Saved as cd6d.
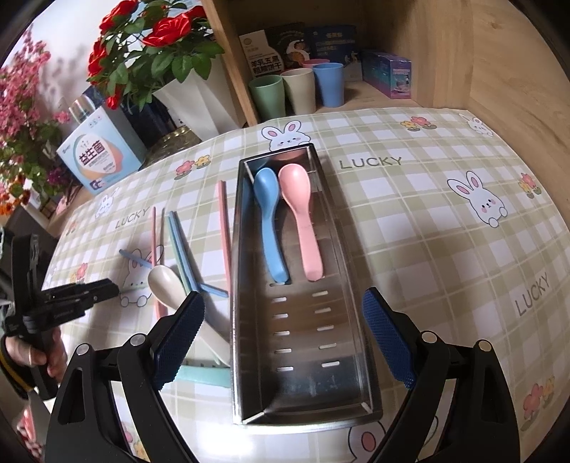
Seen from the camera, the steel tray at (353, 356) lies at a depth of 14.9 cm.
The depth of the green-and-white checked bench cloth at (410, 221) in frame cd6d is 20.4 cm.
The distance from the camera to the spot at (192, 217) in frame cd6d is 28.7 cm.
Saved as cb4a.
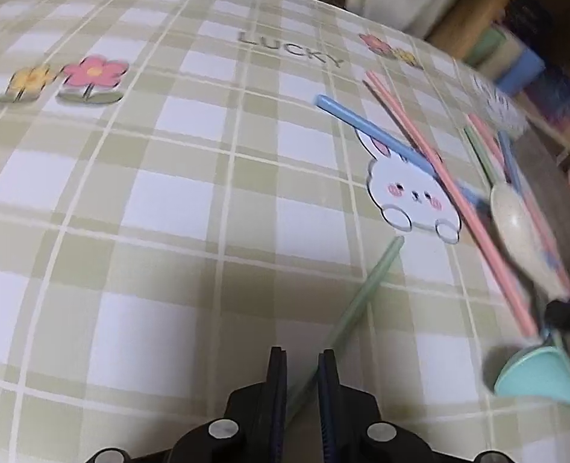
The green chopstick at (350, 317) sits 14.9 cm from the camera.
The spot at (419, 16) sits 41.2 cm from the camera.
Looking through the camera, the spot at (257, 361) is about 12.5 cm away.
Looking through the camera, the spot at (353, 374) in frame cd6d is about 14.0 cm away.
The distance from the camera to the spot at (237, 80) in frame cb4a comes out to 22.4 cm.
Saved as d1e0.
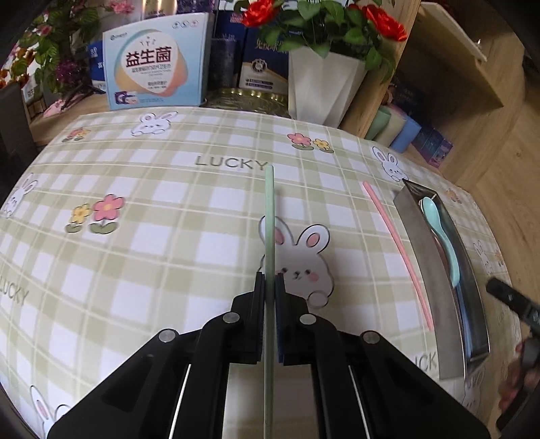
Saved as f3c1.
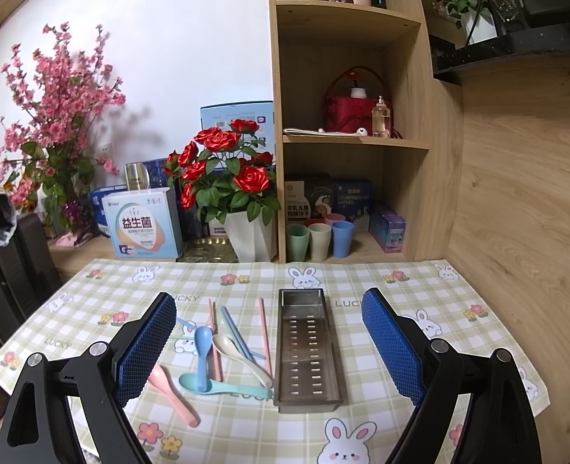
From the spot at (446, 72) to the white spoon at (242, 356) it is 80.6 cm.
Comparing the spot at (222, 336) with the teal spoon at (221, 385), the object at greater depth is the spot at (222, 336).
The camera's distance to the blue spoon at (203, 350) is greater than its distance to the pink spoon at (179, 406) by 10.5 cm.
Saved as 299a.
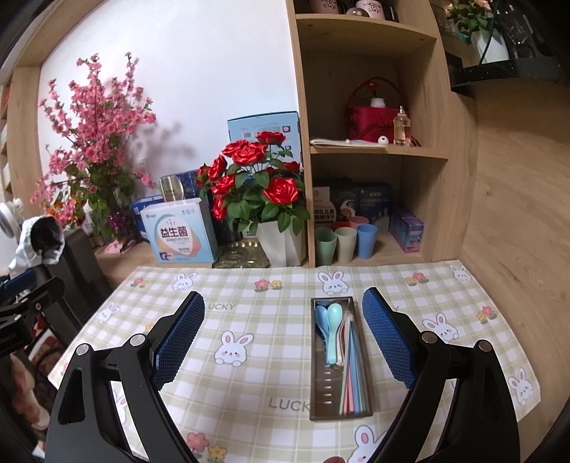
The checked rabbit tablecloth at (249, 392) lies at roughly 32.1 cm from the camera.
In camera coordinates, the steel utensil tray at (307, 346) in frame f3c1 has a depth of 43.6 cm.
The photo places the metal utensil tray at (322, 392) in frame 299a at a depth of 30.9 cm.
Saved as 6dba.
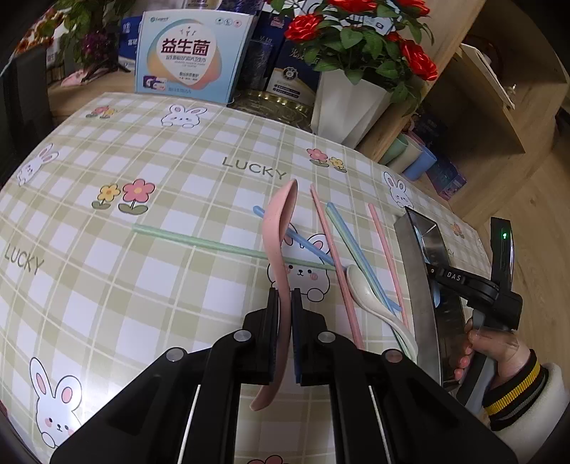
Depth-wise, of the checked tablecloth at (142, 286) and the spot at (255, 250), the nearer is the checked tablecloth at (142, 286).
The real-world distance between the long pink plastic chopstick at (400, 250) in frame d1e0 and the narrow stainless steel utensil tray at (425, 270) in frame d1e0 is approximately 4.4 cm.
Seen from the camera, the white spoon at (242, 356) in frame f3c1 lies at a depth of 41.1 cm.
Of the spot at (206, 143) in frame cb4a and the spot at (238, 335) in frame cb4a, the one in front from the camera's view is the spot at (238, 335) in frame cb4a.
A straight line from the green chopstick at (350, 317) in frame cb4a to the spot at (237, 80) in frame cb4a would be 16.3 cm long.
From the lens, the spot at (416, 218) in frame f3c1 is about 70.8 cm away.
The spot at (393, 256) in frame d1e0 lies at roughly 21.2 cm from the camera.
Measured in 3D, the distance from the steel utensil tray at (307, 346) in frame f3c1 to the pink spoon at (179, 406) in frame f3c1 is 25.0 cm.
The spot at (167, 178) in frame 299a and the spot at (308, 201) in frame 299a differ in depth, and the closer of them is the spot at (308, 201) in frame 299a.
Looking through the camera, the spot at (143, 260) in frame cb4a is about 13.3 cm away.
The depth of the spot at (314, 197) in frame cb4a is 18.3 cm.
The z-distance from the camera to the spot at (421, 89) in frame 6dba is 28.3 cm.
